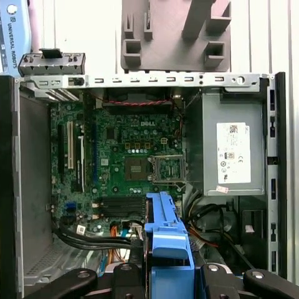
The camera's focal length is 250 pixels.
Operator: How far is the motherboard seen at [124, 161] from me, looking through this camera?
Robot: Seen from the camera, the motherboard seen at [124, 161] lies at a depth of 456 mm.
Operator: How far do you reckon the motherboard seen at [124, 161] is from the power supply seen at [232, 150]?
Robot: The distance separating the motherboard seen at [124, 161] and the power supply seen at [232, 150] is roughly 208 mm.
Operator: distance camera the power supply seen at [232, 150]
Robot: The estimated depth of the power supply seen at [232, 150] from the camera is 316 mm.
